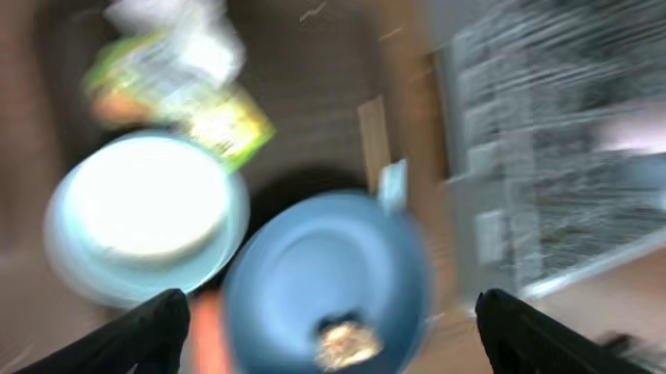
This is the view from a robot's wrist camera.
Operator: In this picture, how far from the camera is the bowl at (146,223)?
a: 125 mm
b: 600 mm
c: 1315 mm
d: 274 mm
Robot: d
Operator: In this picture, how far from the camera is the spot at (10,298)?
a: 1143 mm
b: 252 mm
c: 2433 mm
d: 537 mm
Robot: b
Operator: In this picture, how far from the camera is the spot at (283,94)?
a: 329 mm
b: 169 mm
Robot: a
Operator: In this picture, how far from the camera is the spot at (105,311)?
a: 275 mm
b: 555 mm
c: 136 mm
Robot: a
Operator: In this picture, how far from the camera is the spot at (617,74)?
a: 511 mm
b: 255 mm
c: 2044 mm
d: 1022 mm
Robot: a
